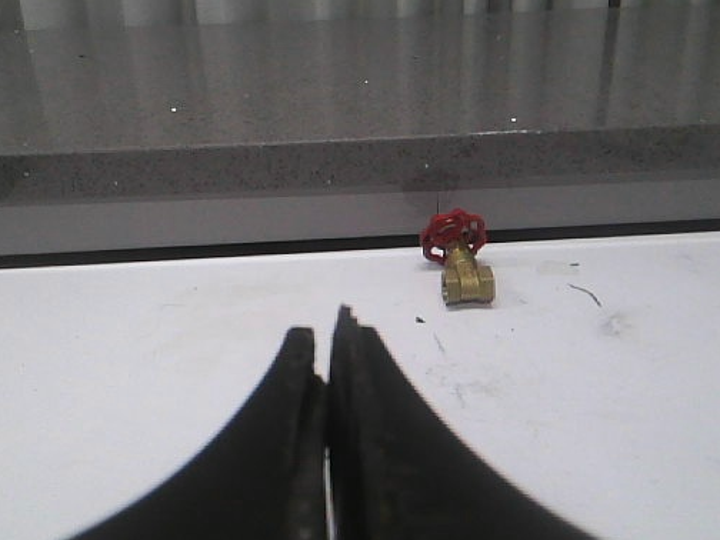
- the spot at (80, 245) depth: 57.4 centimetres
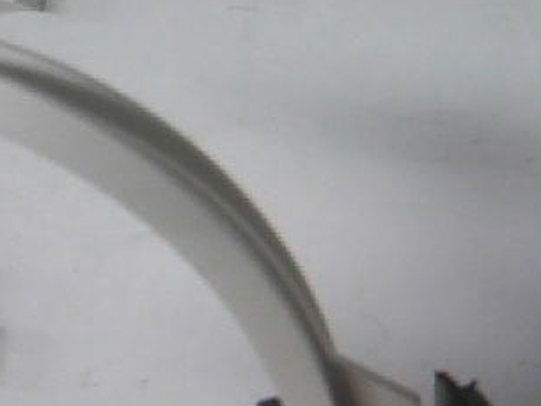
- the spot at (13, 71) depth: 9.6 centimetres
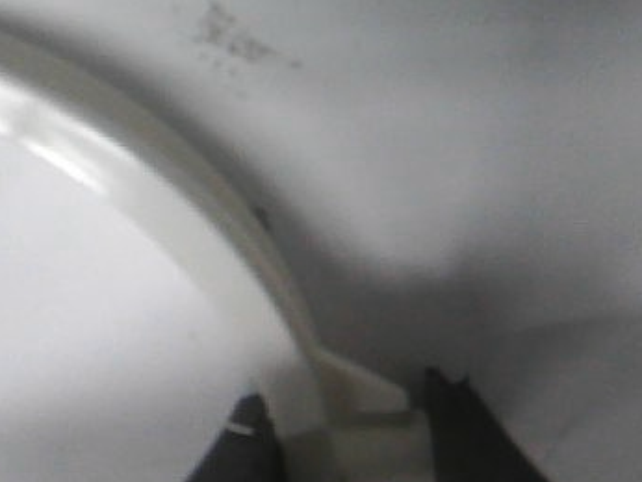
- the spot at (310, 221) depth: 12.0 centimetres
